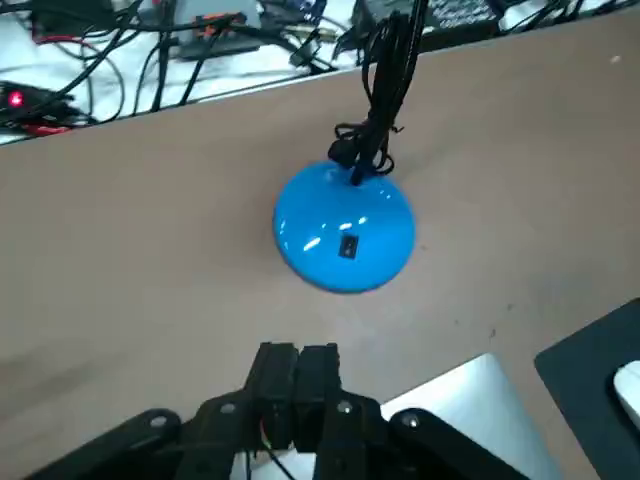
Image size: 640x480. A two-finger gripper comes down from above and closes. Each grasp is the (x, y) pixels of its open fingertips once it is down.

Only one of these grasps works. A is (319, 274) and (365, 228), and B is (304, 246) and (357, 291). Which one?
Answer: A

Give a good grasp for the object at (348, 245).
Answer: [[324, 248], [363, 256]]

